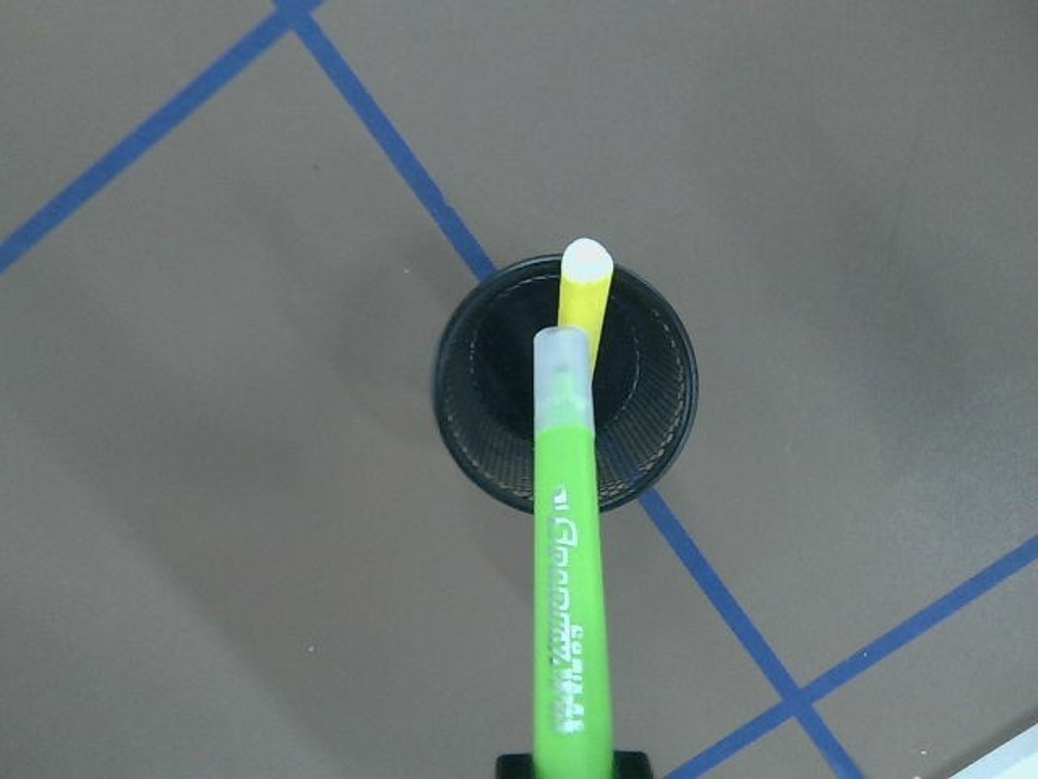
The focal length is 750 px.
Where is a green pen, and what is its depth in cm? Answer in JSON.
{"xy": [571, 645], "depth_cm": 15.6}
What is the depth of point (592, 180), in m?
0.339
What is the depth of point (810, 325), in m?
0.347
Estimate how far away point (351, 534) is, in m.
0.366
